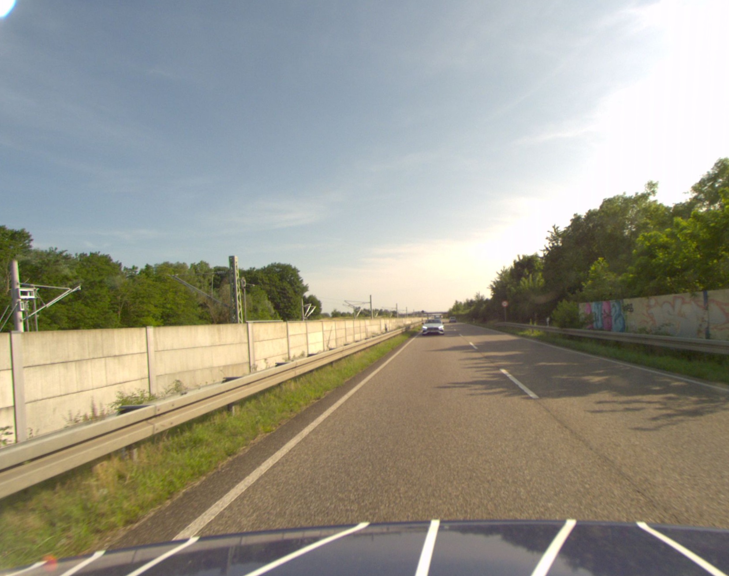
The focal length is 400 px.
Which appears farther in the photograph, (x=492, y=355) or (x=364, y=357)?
(x=364, y=357)

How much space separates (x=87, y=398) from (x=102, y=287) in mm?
53061

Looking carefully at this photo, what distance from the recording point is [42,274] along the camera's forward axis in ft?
185

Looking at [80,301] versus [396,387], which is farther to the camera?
[80,301]

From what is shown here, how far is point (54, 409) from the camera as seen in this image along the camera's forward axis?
13730 millimetres

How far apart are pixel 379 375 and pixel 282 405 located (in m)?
4.50

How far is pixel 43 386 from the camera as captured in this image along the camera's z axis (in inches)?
533

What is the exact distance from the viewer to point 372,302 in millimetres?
74243

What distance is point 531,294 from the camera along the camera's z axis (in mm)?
41343

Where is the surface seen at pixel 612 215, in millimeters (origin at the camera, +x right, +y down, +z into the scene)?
(23855, -7017, 35281)

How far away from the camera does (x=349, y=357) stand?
43.5 ft

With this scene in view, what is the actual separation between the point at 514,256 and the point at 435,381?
4548 cm

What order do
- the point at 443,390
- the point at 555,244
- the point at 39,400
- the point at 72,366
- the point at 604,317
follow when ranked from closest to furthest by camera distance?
the point at 443,390 < the point at 39,400 < the point at 72,366 < the point at 604,317 < the point at 555,244

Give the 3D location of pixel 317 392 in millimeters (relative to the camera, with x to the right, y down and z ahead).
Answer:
(-887, 2216, 8589)

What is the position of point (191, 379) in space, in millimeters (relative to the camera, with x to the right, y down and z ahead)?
(-7330, 4086, 19119)

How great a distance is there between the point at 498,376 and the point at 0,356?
13.2 meters

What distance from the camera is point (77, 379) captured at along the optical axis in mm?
14600

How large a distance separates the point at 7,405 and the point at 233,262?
13817 millimetres

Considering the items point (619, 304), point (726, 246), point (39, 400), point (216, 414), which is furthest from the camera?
point (619, 304)

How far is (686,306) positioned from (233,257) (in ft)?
74.9

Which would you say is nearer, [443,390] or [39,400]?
[443,390]

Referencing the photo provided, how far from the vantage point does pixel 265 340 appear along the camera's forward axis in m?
23.6

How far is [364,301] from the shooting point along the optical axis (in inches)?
2909
